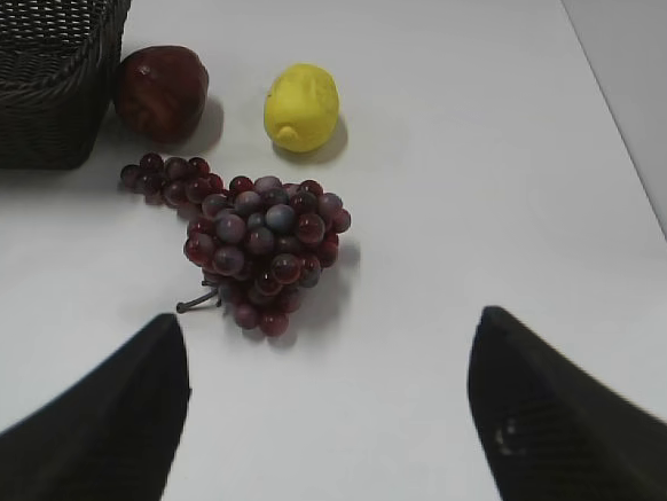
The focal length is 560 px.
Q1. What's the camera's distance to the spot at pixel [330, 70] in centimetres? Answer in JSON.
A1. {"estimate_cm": 56.0}

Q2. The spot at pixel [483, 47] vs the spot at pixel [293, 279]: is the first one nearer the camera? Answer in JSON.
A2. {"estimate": false}

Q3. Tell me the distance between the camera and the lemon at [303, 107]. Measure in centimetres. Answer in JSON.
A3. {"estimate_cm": 44.0}

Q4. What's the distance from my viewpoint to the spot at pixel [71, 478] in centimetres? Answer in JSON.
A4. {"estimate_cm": 6.8}

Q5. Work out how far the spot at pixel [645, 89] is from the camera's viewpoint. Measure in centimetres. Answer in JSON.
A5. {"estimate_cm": 49.4}

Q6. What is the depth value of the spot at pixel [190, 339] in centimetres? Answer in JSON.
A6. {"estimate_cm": 37.6}

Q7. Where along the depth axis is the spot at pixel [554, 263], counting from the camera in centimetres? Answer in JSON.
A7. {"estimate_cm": 42.6}

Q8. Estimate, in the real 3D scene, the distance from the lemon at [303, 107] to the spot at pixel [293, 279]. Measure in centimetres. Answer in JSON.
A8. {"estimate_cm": 16.9}

